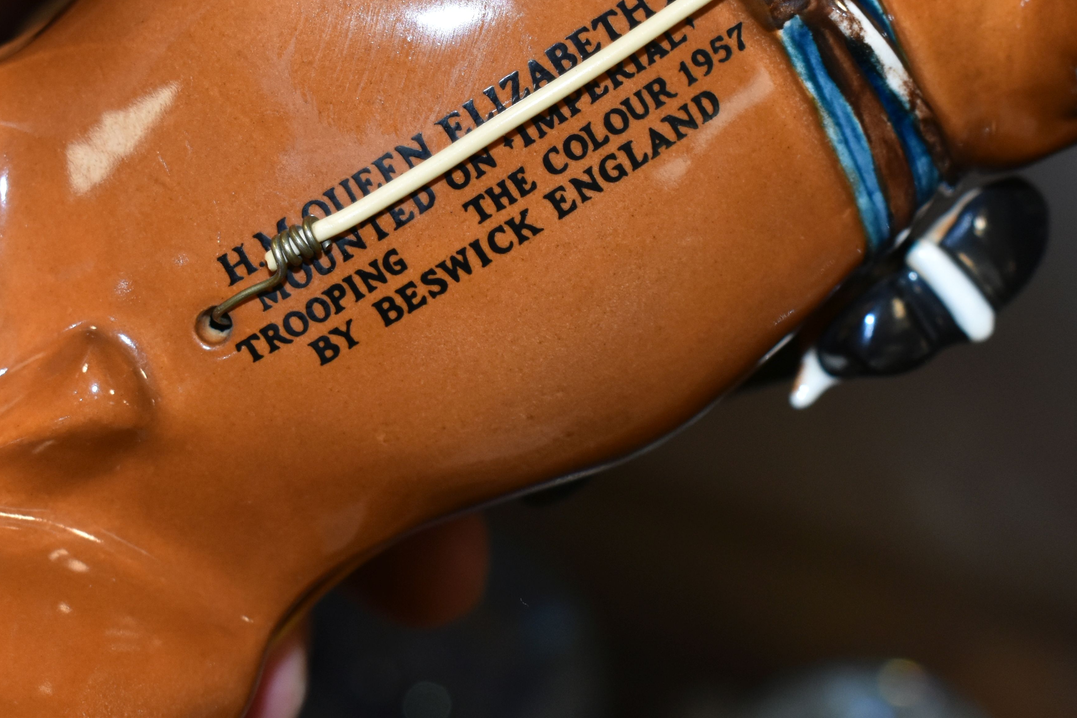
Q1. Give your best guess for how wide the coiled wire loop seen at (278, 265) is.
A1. roughly 0.003 m

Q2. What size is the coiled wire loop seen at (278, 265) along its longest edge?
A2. roughly 0.014 m

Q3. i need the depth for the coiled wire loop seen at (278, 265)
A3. roughly 0.197 m

